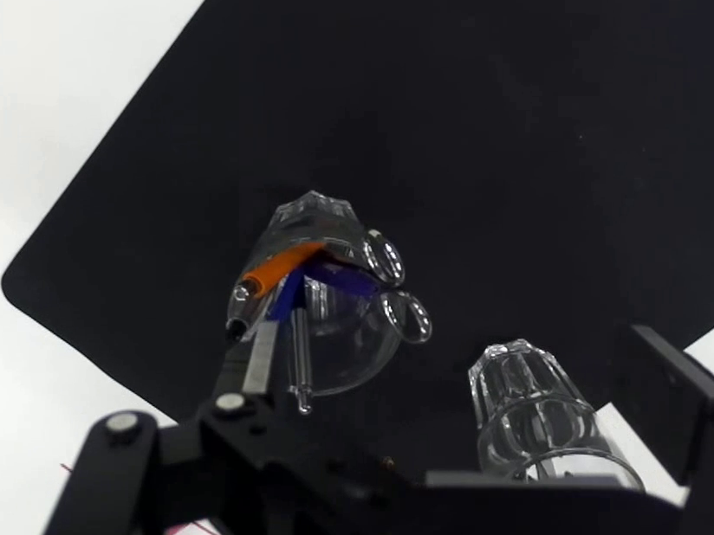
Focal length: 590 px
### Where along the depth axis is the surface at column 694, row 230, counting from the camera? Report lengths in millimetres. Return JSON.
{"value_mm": 375}

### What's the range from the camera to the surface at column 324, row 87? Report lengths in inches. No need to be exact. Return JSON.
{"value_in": 13}

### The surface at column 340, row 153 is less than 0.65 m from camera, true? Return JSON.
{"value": true}

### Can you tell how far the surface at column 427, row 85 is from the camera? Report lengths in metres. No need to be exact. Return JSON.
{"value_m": 0.34}

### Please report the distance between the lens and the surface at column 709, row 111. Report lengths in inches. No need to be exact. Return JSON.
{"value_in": 14}

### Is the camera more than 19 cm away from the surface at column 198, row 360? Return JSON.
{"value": true}

